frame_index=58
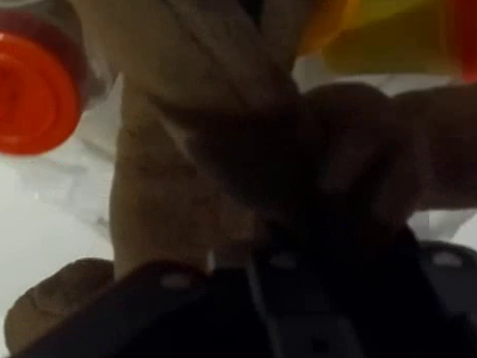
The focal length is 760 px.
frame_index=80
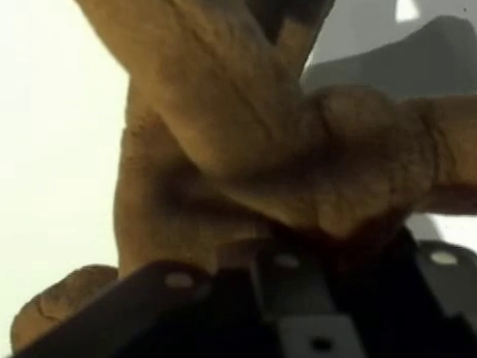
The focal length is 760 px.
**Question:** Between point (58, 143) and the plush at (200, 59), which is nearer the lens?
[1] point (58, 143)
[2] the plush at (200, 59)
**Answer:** 2

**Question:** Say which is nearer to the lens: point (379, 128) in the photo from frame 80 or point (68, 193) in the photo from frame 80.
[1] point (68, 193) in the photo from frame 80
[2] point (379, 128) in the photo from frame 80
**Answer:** 2

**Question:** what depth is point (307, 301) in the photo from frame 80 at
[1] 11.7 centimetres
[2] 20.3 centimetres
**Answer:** 1

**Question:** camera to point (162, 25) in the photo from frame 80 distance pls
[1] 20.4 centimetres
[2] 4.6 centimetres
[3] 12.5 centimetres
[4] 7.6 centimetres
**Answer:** 3

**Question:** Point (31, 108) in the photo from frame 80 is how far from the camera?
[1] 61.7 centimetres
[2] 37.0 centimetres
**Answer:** 2

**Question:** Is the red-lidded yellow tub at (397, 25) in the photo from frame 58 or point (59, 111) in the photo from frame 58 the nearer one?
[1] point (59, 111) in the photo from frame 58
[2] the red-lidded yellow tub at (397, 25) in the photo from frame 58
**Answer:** 1

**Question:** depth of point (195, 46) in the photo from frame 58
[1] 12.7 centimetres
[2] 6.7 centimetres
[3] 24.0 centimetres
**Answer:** 1

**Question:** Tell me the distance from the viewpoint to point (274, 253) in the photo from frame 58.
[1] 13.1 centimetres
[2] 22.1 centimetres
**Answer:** 1

